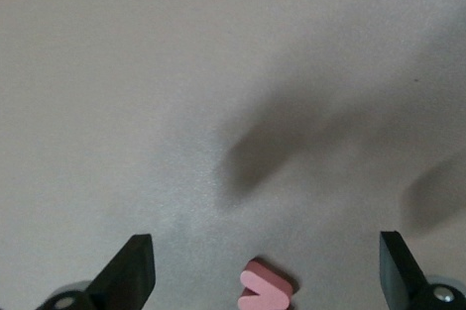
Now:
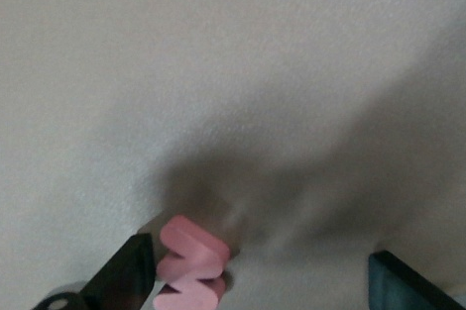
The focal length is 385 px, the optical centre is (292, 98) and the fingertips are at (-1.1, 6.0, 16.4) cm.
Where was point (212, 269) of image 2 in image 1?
[281, 303]
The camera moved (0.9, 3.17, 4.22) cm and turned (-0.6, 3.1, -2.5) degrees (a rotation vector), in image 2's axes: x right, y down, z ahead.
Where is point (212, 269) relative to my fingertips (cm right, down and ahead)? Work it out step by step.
Match in image 1: (281, 303)
Lens distortion: small
Corrected for the turn = (281, 303) rotated by (0.6, -3.1, 2.5) degrees = (251, 297)
Shift in x = 251 - 212 = 39 px
Pixels from centre = 251 - 292 = -41 px
Depth = (focal length * move right - pixels from centre * move ahead) / shift = (385 * 0.9 - (-41) * 4.22) / 39 = (346.5 - (-173.02)) / 39 = 519.52 / 39 = 13.3 cm
Right of the camera = (x - centre x) * depth / focal length = (212 - 292) * 13.3 / 385 = -2.8 cm
Down from the camera = (y - centre y) * depth / focal length = (269 - 98) * 13.3 / 385 = 5.9 cm
Offset = (right, down, depth) - fingertips = (-2.8, 5.9, 13.3) - (-1.1, 6.0, 16.4) = (-1.7, -0.1, -3.1) cm
If I closed now, would that point be between the fingertips? maybe
